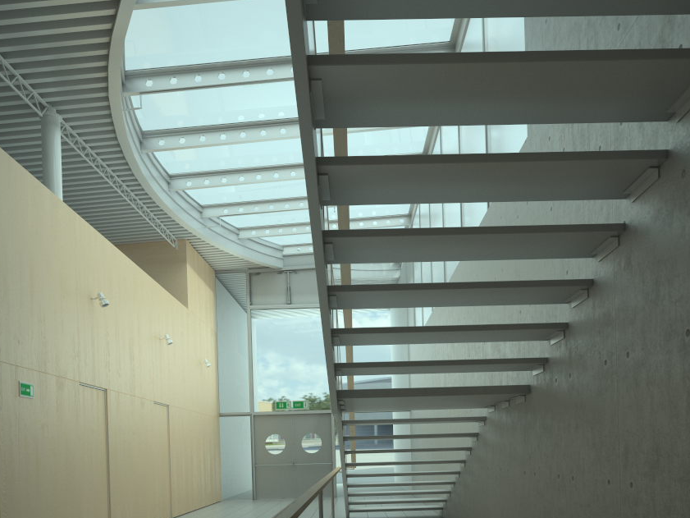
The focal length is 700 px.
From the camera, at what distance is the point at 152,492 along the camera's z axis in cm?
1083

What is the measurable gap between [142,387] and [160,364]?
1.18 m

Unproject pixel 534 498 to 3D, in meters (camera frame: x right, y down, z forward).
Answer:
(1.47, 1.79, 5.08)

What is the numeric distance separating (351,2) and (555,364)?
289cm

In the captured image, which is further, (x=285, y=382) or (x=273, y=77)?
(x=285, y=382)

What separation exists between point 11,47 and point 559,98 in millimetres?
6619

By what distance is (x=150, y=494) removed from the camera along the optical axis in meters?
10.7

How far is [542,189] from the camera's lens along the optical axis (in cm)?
351

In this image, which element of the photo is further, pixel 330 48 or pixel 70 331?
pixel 70 331

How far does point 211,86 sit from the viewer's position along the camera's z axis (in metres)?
9.68

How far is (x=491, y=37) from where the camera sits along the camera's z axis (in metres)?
7.45

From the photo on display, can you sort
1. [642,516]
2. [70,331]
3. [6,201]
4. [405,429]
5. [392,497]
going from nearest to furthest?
[642,516] → [6,201] → [70,331] → [392,497] → [405,429]

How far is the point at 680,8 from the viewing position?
2.78 meters

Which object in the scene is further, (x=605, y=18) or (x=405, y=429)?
(x=405, y=429)

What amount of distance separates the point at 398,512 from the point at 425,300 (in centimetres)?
840

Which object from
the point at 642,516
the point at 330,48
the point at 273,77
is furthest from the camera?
the point at 273,77

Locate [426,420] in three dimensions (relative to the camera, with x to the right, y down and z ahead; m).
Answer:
(0.84, 1.64, 7.09)

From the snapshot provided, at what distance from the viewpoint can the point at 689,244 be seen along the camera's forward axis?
9.57 feet

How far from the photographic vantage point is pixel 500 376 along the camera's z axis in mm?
6437

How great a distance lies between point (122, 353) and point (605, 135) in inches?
313

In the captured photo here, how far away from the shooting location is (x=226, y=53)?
372 inches

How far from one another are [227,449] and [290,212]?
5877mm

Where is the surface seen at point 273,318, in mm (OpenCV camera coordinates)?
(-1763, 1440, 17541)
